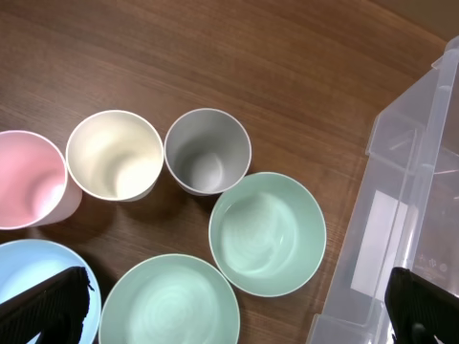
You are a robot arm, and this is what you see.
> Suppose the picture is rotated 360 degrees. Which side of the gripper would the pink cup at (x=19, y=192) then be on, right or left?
Left
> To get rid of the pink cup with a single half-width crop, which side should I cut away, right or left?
Left
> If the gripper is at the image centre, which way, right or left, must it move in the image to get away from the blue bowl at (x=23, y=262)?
Right
